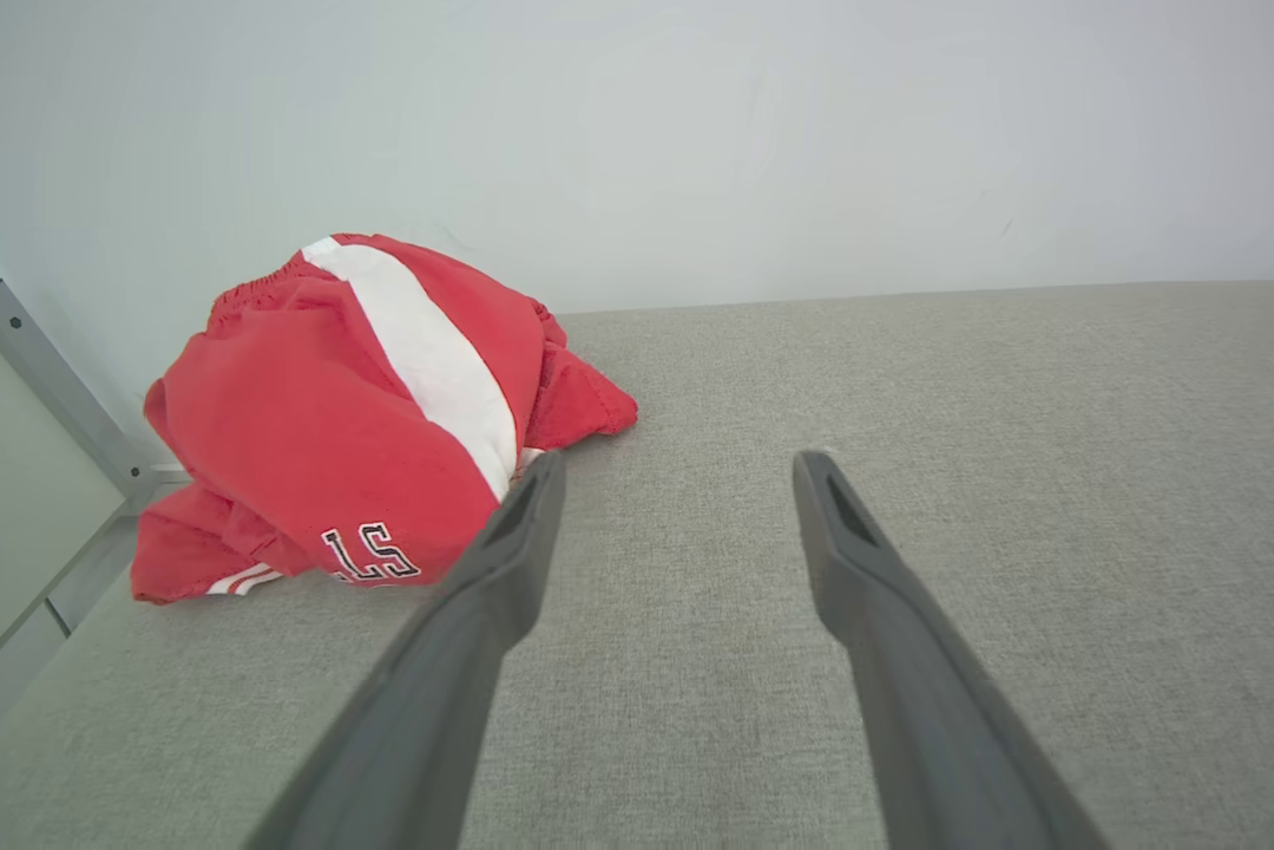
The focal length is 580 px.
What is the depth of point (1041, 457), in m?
0.27
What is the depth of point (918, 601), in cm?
7.3
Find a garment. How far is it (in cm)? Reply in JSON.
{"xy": [376, 379], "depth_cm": 24.7}
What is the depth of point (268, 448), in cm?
21.7
